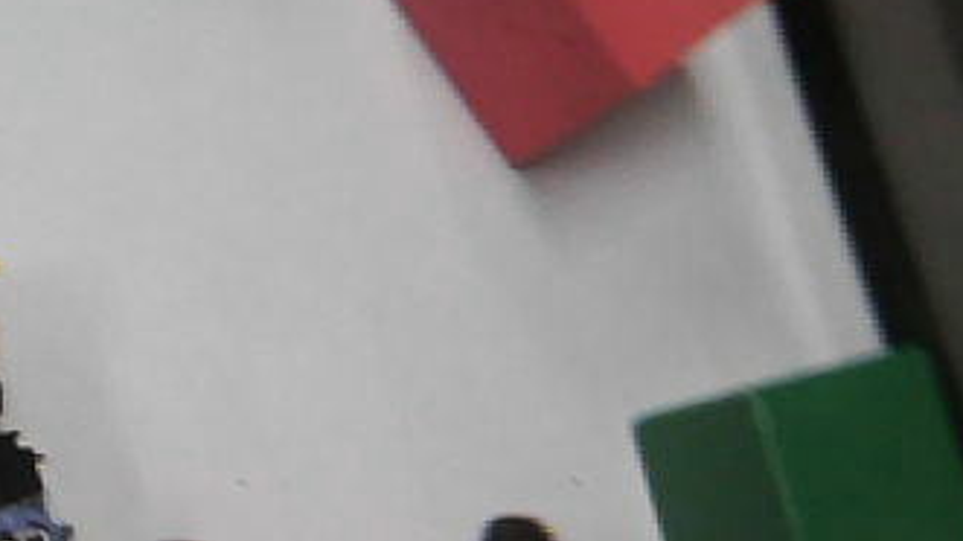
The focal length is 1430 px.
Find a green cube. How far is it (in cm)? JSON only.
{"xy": [813, 490], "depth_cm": 29.7}
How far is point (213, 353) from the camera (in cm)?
31.3
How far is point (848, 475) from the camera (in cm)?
30.0
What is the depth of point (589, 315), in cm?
34.4
